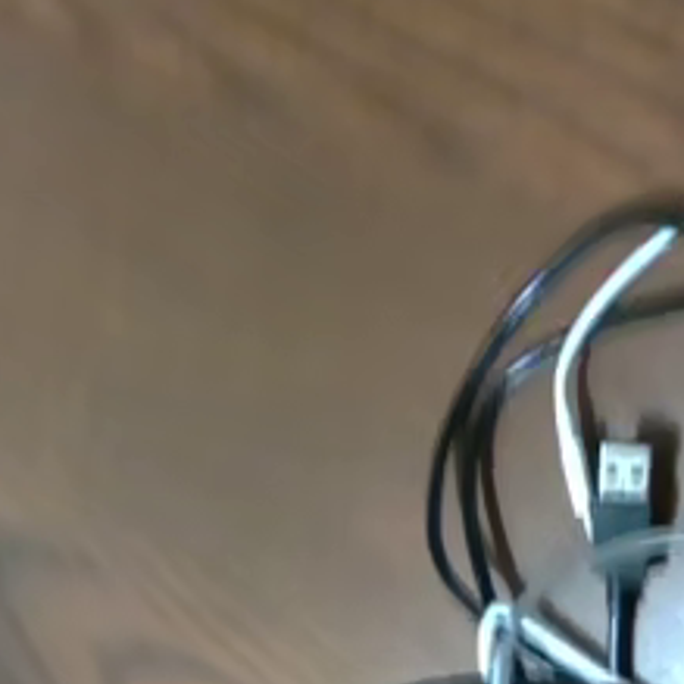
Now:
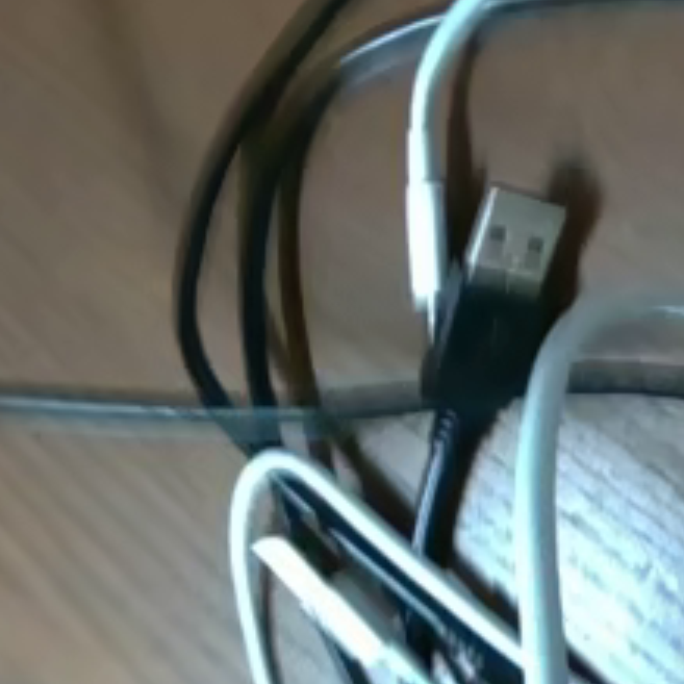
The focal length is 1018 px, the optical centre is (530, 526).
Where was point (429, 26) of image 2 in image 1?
[557, 343]
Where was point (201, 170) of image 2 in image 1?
[433, 454]
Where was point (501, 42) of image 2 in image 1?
[601, 346]
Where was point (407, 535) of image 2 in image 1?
[603, 663]
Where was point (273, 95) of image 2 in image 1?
[468, 398]
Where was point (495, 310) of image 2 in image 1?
[622, 512]
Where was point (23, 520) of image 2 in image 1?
out of view
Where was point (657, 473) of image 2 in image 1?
out of view
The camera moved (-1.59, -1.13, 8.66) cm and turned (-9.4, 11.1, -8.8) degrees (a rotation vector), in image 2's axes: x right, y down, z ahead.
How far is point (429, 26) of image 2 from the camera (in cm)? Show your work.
Same point in image 1: (557, 343)
Lens distortion: small
Corrected for the turn = (557, 343) rotated by (9.4, -11.1, 8.8) degrees = (398, 152)
Shift in y = 152 - 26 = 126 px
Pixels from centre = 152 - 526 = -374 px
Depth = (focal length · move down - pixels from centre · move ahead) / shift = (1018 · (-1.13) - (-374) · 8.66) / 126 = (-1150.34 - (-3238.84)) / 126 = 2088.5 / 126 = 16.6 cm
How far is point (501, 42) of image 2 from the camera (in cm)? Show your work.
Same point in image 1: (601, 346)
Lens distortion: small
Corrected for the turn = (601, 346) rotated by (9.4, -11.1, 8.8) degrees = (444, 165)
Shift in y = 165 - 42 = 123 px
Pixels from centre = 165 - 526 = -361 px
Depth = (focal length · move down - pixels from centre · move ahead) / shift = (1018 · (-1.13) - (-361) · 8.66) / 123 = (-1150.34 - (-3126.26)) / 123 = 1975.92 / 123 = 16.1 cm
